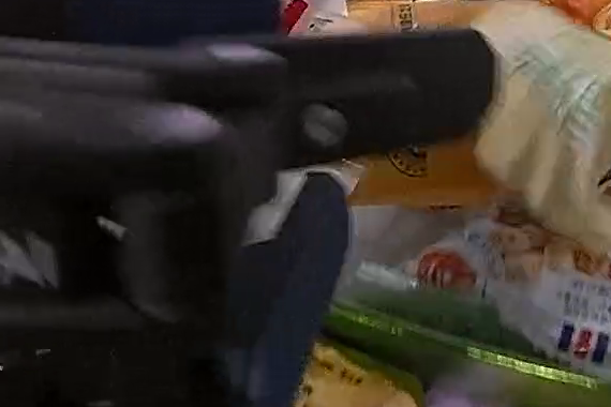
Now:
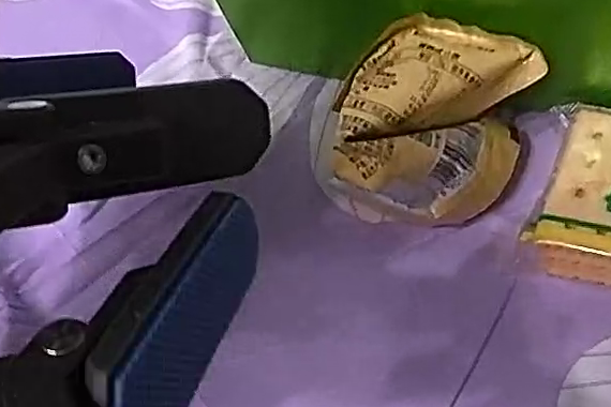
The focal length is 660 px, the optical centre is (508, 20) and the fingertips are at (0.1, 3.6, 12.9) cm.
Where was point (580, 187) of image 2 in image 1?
out of view
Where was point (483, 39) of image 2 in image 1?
[350, 363]
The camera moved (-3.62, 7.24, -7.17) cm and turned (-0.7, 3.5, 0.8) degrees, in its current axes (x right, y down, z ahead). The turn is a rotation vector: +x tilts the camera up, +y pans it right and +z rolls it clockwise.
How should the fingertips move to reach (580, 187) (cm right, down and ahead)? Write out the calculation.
In image 1: out of view, so can't triangulate
Estimated depth: about 19.8 cm
Right of the camera: about 2.2 cm
Down from the camera: about 5.2 cm
From the fingertips = (right, down, depth) - fingertips = (2.2, 5.2, 19.8) - (0.1, 3.6, 12.9) = (2.1, 1.6, 6.9) cm
Would the fingertips close on that exact spot? no
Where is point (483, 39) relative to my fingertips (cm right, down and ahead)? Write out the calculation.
In image 1: (350, 363)
Lens distortion: too large to triangulate
Estimated depth: about 20.2 cm
Right of the camera = (x - centre x) * depth / focal length = (483 - 508) * 20.2 / 660 = -0.8 cm
Down from the camera = (y - centre y) * depth / focal length = (39 - 20) * 20.2 / 660 = 0.6 cm
From the fingertips = (right, down, depth) - fingertips = (-0.8, 0.6, 20.2) - (0.1, 3.6, 12.9) = (-0.9, -3.0, 7.3) cm
Would the fingertips close on that exact spot? no
